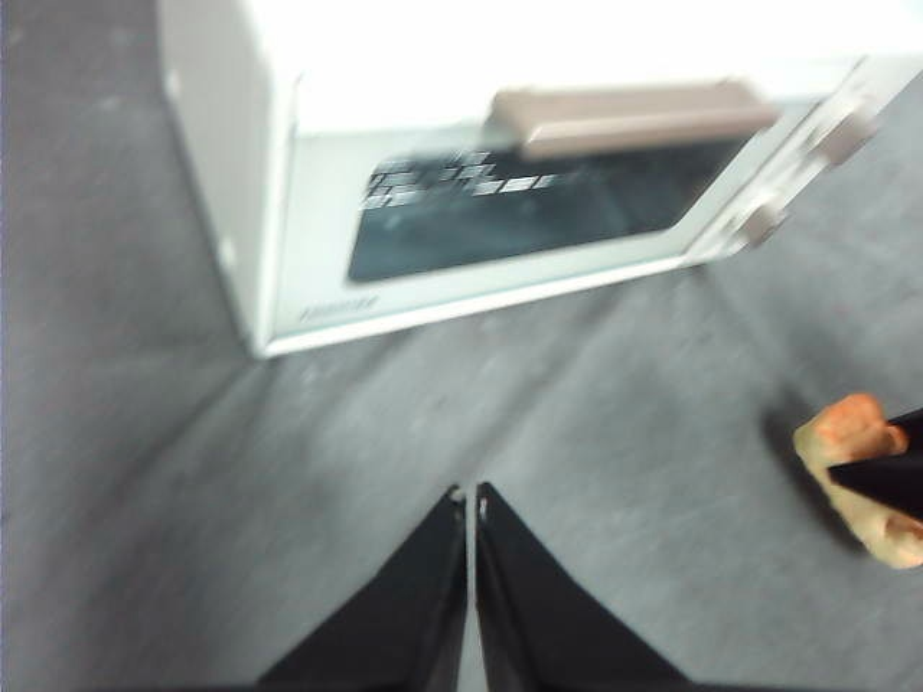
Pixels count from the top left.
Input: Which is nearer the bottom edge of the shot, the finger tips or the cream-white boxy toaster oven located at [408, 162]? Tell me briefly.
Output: The finger tips are nearer the bottom of the shot than the cream-white boxy toaster oven located at [408, 162].
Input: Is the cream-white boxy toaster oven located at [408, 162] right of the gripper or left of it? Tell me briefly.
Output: left
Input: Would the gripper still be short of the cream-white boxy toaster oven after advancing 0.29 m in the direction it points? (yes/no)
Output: No
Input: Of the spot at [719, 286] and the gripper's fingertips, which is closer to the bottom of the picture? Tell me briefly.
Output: The gripper's fingertips are nearer the bottom of the picture than the spot at [719, 286].
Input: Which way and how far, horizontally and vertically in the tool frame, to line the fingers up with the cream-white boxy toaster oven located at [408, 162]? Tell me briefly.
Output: Move 0.025 m left and 0.049 m up.
